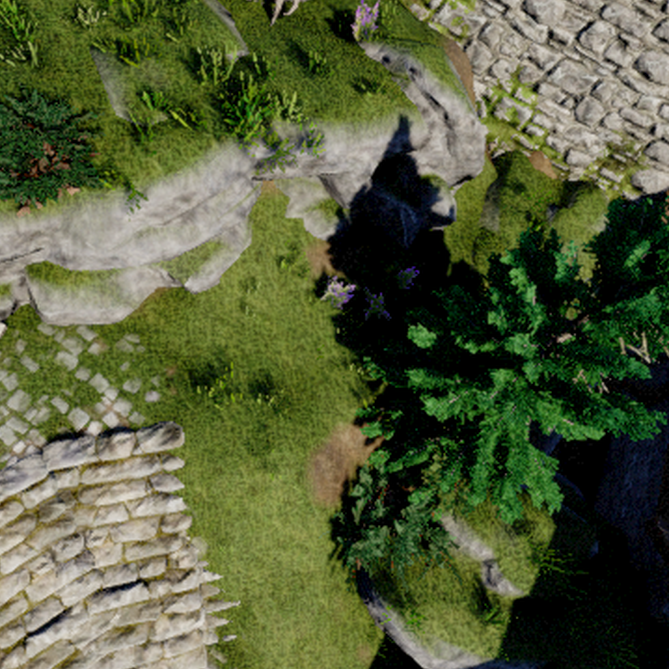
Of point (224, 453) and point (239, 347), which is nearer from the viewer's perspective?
point (224, 453)

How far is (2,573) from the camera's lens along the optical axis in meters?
9.04

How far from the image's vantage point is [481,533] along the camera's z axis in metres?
11.8

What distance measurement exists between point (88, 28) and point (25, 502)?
817 cm

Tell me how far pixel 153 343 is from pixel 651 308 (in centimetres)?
773

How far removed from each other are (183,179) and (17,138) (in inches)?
98.7

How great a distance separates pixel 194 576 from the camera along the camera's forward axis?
33.8 feet

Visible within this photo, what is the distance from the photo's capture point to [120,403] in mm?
10055

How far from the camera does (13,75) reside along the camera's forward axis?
9.04 meters

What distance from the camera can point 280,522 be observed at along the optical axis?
10600 millimetres

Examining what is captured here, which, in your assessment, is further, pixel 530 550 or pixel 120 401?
pixel 530 550

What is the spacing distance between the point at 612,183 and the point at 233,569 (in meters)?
12.2

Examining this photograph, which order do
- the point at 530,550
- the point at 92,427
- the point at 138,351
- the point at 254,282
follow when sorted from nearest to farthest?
the point at 92,427, the point at 138,351, the point at 254,282, the point at 530,550

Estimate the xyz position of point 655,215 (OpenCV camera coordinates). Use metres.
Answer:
(3.86, -1.51, 7.60)

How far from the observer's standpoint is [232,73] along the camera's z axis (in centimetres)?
1015

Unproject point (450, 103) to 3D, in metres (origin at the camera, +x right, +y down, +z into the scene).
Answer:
(2.12, -4.38, 11.04)

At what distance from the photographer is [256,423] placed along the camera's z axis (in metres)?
10.4

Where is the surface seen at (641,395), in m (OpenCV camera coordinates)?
(7.86, 1.45, 16.76)

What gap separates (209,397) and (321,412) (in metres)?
2.10

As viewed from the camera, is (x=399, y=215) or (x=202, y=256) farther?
(x=399, y=215)

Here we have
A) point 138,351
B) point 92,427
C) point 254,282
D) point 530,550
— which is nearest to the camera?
point 92,427

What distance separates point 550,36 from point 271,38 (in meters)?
6.27

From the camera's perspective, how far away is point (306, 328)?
11614 mm
